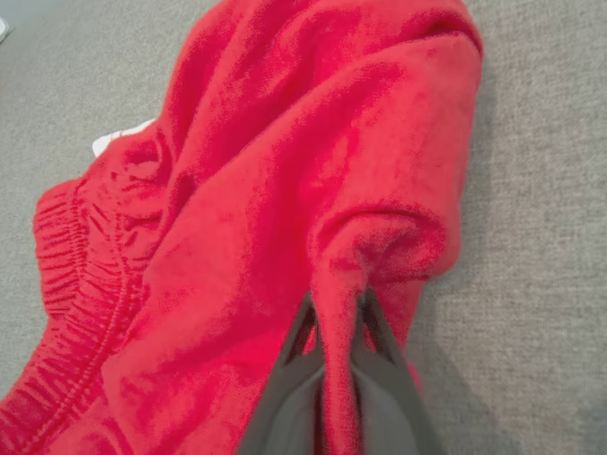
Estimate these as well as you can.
estimated 3D distance, the spot at pixel column 597, row 97 to the red fabric at column 250, row 210 = 9.0 cm
distance from camera to the spot at pixel column 497, row 344 = 10.2 cm
depth to the red fabric at column 250, row 210 = 10.1 cm
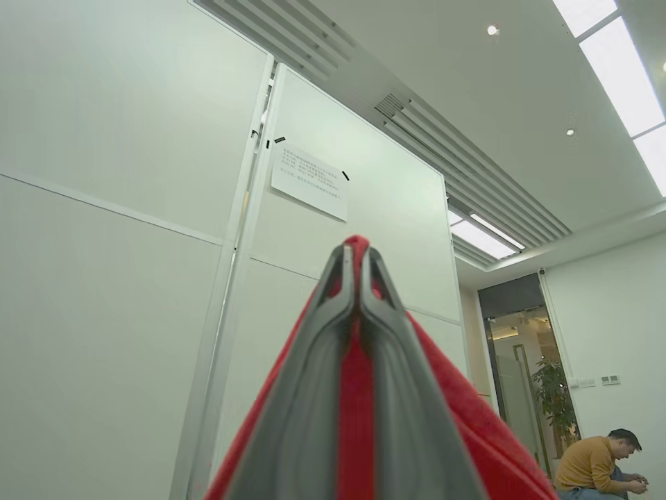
estimated 3D distance, the spot at pixel column 659, row 342 to the paper notice at column 309, row 182 = 344.3 cm
distance from camera to the paper notice at column 309, row 182 = 113.9 cm
depth to the spot at pixel column 483, row 268 = 365.5 cm
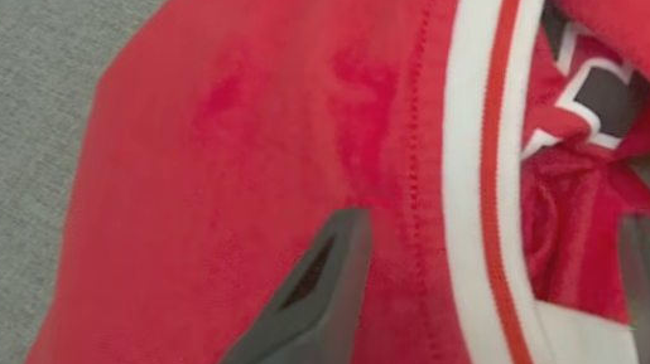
estimated 3D distance, the spot at pixel column 85, row 321 to the spot at pixel column 602, row 188 = 11.2 cm
distance from camera to the spot at pixel column 602, row 188 = 12.6 cm
depth to the spot at pixel column 538, row 200 = 12.8 cm
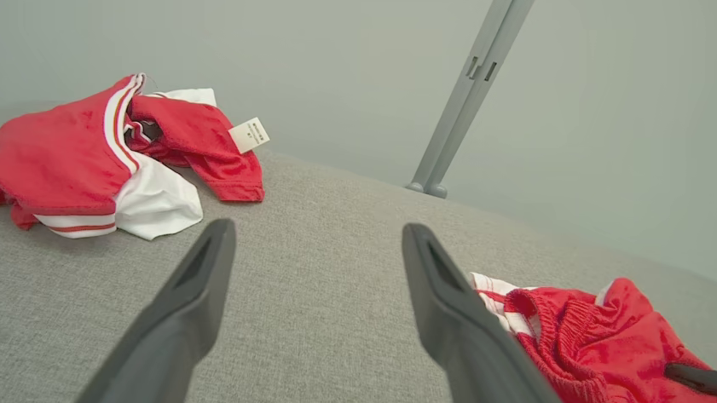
estimated 3D distance, the shorts at column 613, row 380 to the spot at pixel column 344, row 209 = 24.6 cm
distance from camera to the spot at pixel column 353, row 273 = 32.8 cm
depth to the shorts at column 613, row 380 = 27.9 cm
